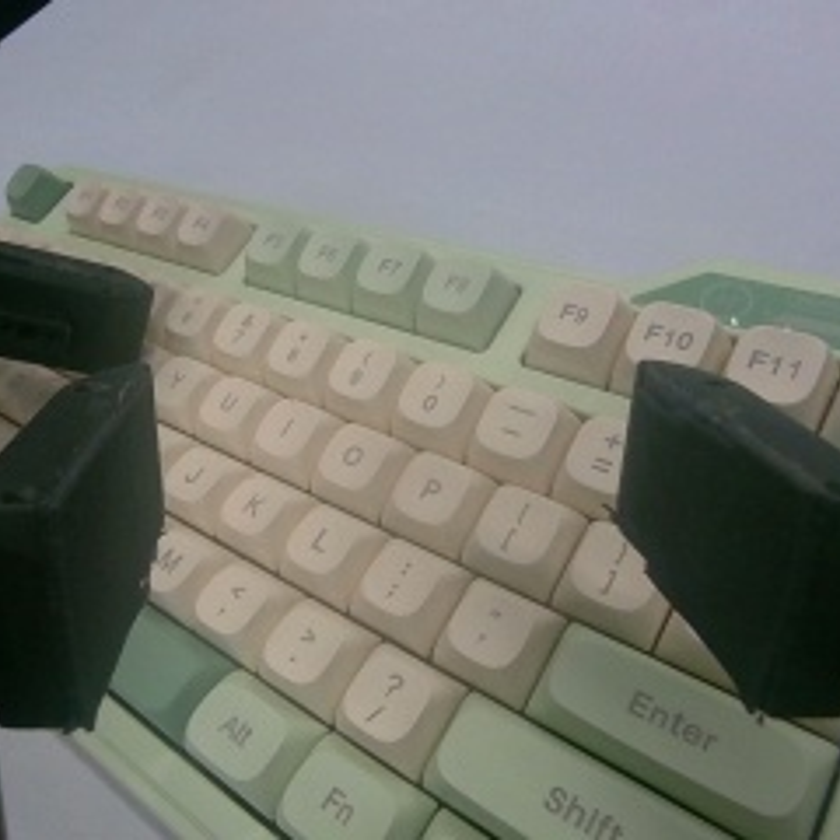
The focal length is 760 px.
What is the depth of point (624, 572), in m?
0.128
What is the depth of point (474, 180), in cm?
25.5
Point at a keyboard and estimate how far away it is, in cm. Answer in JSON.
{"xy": [414, 670], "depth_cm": 13.1}
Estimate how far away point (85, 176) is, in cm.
27.7
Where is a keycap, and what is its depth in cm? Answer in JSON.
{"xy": [652, 719], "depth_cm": 11.4}
